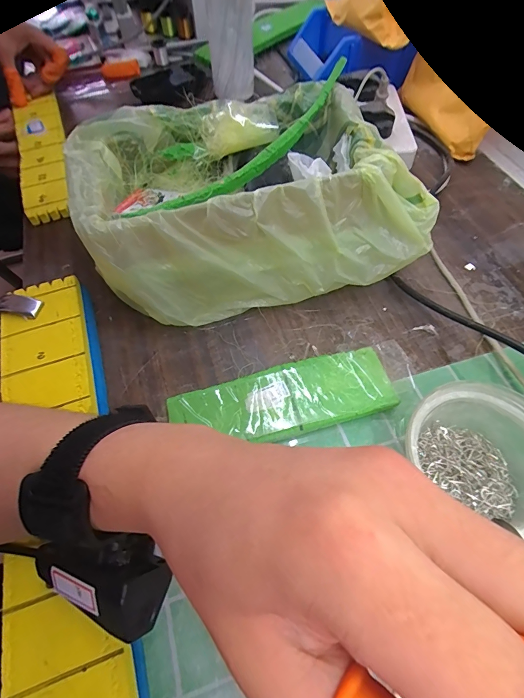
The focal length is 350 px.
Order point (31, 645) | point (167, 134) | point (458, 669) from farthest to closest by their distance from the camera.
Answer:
point (167, 134) → point (31, 645) → point (458, 669)

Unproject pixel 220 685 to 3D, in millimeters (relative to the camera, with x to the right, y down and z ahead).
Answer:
(-24, 195, 203)

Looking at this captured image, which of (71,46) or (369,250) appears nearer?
(369,250)

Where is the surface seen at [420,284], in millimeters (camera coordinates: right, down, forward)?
(160, -66, 356)

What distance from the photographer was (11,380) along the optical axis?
278mm

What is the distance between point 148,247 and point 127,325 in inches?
3.65

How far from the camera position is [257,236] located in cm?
28.3

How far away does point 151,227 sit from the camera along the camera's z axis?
0.833ft

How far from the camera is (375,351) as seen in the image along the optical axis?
303 mm

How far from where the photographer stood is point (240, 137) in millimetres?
305

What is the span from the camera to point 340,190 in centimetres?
27.8

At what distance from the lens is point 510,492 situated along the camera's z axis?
0.778ft

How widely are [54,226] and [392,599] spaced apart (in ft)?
1.520

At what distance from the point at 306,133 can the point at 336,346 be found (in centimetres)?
21.3

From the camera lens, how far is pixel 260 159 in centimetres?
29.0

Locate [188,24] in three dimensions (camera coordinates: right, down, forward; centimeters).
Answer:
(-11.6, -51.5, 55.6)

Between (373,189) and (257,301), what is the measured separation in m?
0.133

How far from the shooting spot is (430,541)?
77mm

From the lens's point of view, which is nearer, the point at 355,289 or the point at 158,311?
the point at 158,311

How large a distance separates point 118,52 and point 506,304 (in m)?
0.648

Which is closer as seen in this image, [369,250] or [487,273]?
[369,250]

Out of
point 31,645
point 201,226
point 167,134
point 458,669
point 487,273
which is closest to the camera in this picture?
point 458,669

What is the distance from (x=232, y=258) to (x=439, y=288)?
0.693ft
